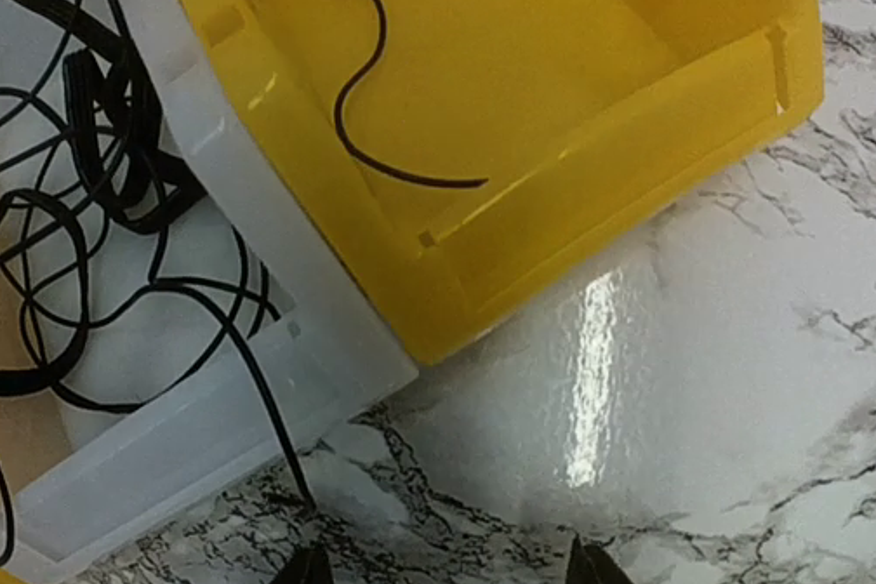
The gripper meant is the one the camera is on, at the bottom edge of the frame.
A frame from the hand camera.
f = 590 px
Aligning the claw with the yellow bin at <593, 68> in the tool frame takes 4.2cm right and 7.4cm up.
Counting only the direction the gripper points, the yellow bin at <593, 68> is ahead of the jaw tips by 10.7cm.
